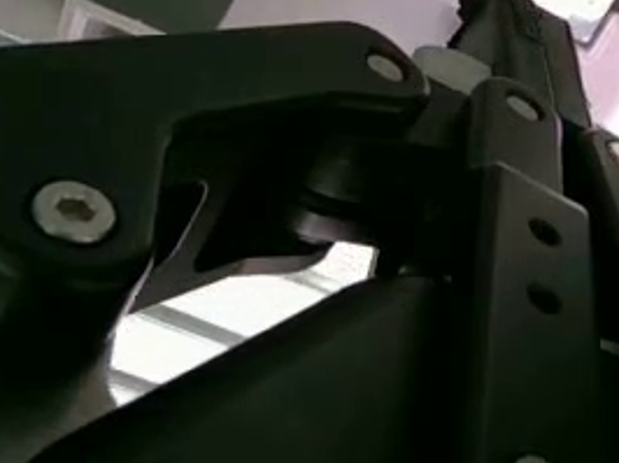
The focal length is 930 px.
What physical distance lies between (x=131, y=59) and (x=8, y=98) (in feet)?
0.05

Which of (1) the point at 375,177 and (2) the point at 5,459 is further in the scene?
(1) the point at 375,177

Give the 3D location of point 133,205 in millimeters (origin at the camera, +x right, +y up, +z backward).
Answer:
(-15, 2, -83)

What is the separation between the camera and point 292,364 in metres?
0.08

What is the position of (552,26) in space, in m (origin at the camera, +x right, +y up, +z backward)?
(0.042, 0.035, -0.154)

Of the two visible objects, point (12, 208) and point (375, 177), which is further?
point (375, 177)

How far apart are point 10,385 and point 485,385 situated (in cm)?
3.7

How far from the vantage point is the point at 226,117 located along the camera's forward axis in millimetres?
99

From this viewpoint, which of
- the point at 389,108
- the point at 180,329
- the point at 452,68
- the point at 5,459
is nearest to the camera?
the point at 5,459

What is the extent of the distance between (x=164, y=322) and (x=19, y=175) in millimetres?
265

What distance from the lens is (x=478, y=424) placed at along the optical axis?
0.230 feet

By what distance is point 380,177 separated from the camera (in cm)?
11.4

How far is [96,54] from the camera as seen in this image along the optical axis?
0.10 m

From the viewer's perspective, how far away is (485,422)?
0.07m

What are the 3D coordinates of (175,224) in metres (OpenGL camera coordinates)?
(-0.014, 0.001, -0.104)

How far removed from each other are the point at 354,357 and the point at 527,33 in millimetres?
87

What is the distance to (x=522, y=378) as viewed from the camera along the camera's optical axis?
76 mm

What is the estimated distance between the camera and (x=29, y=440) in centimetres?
7.5

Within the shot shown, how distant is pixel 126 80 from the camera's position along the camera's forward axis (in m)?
0.10

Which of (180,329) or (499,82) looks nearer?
(499,82)

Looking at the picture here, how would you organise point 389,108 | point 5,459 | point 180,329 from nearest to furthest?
point 5,459, point 389,108, point 180,329

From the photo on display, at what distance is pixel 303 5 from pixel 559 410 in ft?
0.62

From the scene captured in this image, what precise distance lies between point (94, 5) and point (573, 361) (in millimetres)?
162
